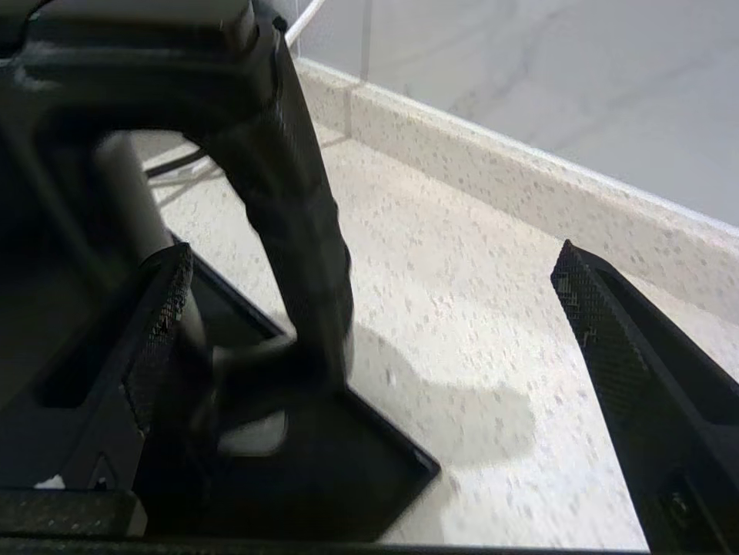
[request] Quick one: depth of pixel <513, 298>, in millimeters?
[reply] About 278mm from the camera.
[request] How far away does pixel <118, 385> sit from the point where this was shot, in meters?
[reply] It's roughly 0.077m from the lens.
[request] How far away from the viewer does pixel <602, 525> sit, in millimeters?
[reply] Looks like 194mm.
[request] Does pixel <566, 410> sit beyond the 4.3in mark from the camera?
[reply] Yes.
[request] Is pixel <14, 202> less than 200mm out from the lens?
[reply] Yes.
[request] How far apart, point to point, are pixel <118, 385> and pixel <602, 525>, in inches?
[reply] It comes to 7.5in.
